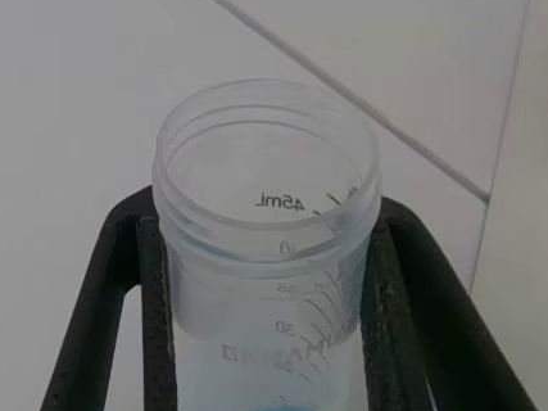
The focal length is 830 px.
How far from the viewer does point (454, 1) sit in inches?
19.26

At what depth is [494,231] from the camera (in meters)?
0.444

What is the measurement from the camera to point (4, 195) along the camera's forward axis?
0.295 metres

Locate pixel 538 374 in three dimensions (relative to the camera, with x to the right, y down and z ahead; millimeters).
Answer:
(119, 77, 387)

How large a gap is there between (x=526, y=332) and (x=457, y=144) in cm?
11.1

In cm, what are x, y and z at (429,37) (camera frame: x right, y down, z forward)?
(8.3, -9.1, 46.7)

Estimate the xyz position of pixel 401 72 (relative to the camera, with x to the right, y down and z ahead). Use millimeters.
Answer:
(65, -69, 447)

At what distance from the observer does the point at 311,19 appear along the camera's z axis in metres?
0.415

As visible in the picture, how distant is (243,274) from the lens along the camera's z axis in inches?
4.44

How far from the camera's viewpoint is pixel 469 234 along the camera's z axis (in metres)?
0.445

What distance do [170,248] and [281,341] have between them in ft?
0.069

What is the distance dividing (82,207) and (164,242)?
0.203 m

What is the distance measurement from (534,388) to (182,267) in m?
0.307

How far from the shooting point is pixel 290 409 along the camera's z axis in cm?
12.9

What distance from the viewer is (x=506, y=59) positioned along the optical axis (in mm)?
503

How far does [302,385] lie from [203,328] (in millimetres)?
18

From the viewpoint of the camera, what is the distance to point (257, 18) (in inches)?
15.48

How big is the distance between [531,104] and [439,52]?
58 millimetres
